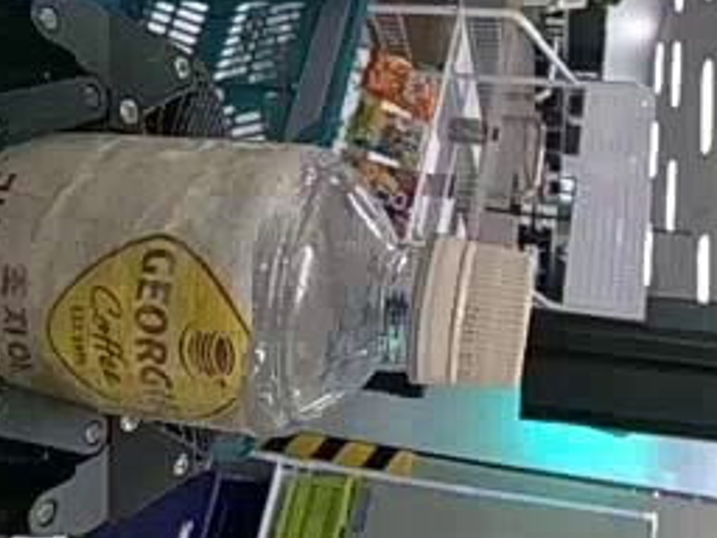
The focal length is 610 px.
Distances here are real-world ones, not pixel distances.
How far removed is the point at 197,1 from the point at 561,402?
1.165 metres

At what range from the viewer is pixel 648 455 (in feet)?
6.268

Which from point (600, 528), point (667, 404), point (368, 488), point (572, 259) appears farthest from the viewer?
point (368, 488)

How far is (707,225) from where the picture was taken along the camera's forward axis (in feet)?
19.223

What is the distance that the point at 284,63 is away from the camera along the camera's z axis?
56.9 cm

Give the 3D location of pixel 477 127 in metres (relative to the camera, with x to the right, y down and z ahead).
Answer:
(0.315, -0.372, 1.568)

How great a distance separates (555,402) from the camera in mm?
1409

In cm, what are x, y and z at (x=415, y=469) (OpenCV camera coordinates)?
(20.4, 69.4, 210.8)

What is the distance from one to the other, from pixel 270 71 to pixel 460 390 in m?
1.765

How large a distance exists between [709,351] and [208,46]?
3.901 ft

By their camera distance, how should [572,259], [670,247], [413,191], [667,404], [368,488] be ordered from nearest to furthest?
[667,404]
[572,259]
[413,191]
[368,488]
[670,247]

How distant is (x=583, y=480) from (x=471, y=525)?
0.402 m

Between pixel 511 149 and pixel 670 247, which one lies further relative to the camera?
pixel 511 149

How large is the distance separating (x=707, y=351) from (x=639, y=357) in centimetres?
14.5

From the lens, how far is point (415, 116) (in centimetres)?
173.5

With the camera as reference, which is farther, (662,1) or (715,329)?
(662,1)

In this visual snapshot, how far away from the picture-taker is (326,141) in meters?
0.529

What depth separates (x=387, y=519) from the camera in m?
2.069

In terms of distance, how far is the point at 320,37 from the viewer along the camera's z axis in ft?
1.846

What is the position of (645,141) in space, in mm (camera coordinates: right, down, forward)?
(767, -342, 1526)

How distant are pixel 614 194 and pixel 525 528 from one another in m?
1.130

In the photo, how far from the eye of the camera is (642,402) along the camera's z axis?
4.382 feet
